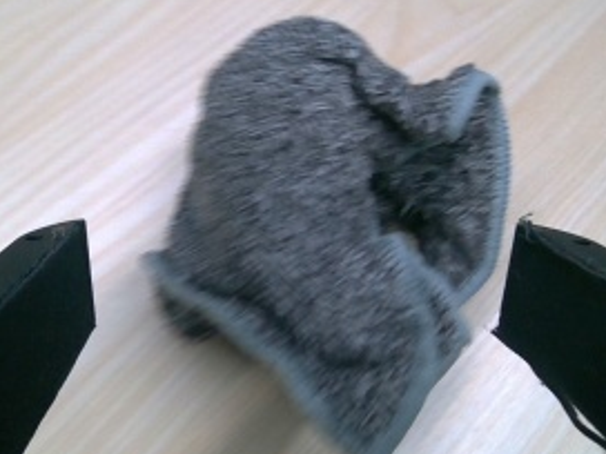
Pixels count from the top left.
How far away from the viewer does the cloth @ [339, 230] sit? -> 12.8 cm
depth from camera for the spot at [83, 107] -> 20.2 cm
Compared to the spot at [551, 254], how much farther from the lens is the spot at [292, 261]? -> 3.6 cm
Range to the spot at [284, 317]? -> 12.3 cm
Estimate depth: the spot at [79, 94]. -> 20.5 cm
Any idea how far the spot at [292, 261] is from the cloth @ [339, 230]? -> 1.5 cm
